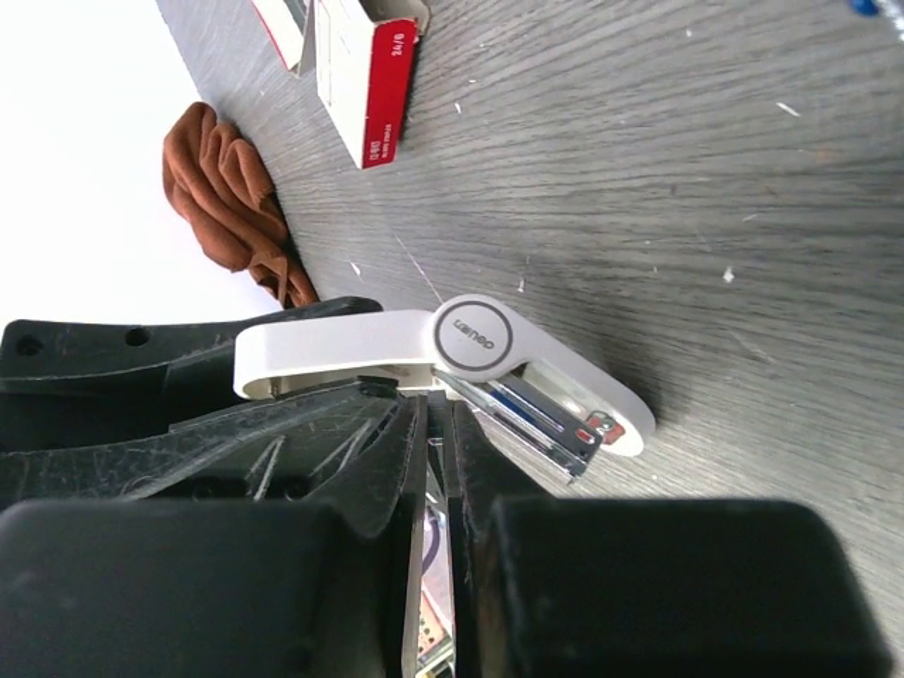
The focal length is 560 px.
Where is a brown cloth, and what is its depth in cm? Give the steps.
Pixel: (218, 184)
Edge pixels: (183, 113), (265, 287)
Apparent size = √((265 - 183)² + (287 - 113)²) = 192 px
Physical size ≈ 16.4 cm
Depth = focal length · physical size / apparent size = 560 · 16.4 / 192 = 47.8 cm
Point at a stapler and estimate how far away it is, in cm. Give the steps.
Pixel: (475, 352)
Edge pixels: (272, 324), (651, 415)
Apparent size = √((651 - 272)² + (415 - 324)²) = 390 px
Physical size ≈ 10.5 cm
Depth = focal length · physical size / apparent size = 560 · 10.5 / 390 = 15.1 cm
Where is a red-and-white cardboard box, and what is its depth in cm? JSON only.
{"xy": [365, 38], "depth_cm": 15.5}
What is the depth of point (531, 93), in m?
0.134
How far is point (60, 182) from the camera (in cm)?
56.6
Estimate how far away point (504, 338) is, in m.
0.148
